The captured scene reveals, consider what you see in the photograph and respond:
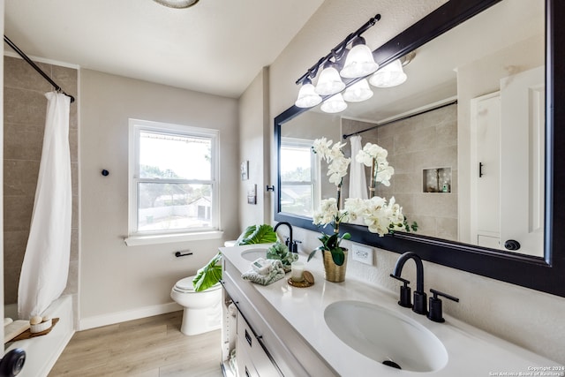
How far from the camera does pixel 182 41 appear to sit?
1.82m

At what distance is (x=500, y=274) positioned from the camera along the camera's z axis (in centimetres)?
67

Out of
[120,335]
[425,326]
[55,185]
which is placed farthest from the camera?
[120,335]

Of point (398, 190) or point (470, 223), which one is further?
point (398, 190)

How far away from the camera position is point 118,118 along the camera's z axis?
2.32 metres

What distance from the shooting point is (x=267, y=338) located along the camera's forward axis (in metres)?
0.95

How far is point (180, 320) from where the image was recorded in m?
2.34

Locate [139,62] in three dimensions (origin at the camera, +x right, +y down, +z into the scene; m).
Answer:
(-1.30, -1.15, 2.09)

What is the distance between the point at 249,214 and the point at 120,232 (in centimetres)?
130

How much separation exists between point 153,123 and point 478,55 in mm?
2672

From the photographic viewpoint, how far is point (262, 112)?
2.19 metres

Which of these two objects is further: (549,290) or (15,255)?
(15,255)

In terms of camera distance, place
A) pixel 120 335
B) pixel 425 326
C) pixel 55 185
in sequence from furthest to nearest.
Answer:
pixel 120 335 → pixel 55 185 → pixel 425 326

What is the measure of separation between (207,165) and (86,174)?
113 cm

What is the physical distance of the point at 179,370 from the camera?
1.70 m

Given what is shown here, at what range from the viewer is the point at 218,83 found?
8.19 ft

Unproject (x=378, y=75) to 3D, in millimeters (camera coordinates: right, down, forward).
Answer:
(454, -535, 1087)

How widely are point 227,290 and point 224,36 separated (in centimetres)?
189

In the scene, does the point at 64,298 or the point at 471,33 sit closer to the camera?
the point at 471,33

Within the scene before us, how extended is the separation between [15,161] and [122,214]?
2.94ft

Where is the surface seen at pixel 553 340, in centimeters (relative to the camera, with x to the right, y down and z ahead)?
(70, 39, 59)

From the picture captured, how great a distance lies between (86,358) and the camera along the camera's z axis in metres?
1.82

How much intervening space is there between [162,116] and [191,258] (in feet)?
5.25
